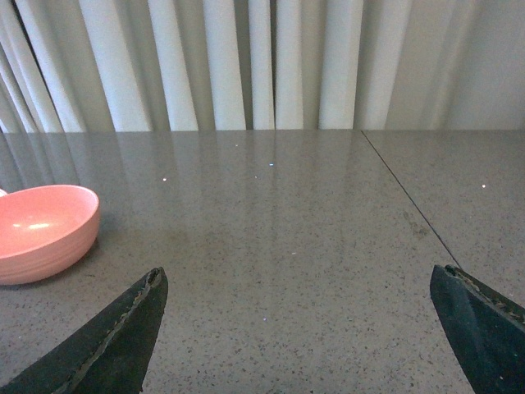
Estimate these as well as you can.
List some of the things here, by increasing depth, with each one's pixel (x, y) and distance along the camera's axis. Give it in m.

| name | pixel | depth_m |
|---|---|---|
| pink bowl | [44, 231] | 0.375 |
| white vertical blind | [68, 66] | 0.664 |

